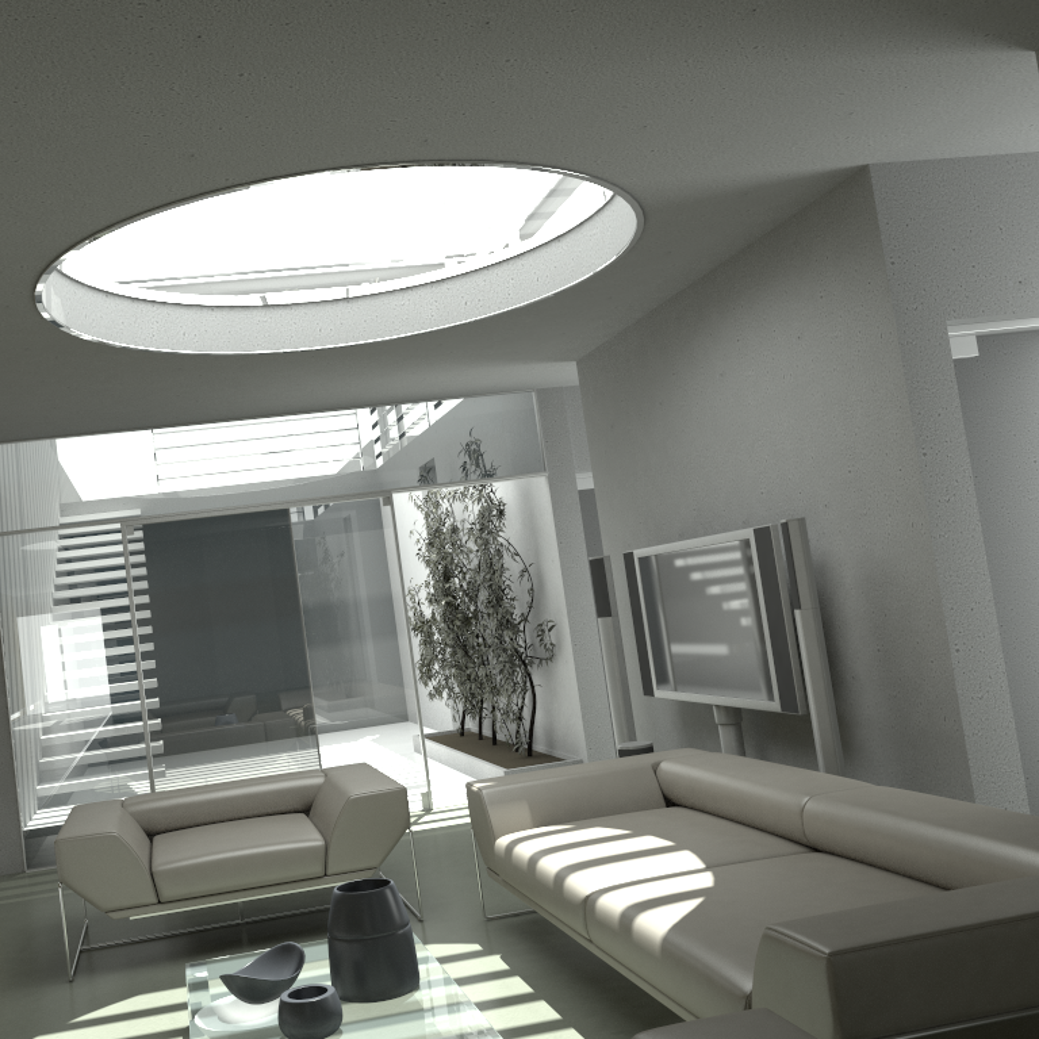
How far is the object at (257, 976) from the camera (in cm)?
364.3
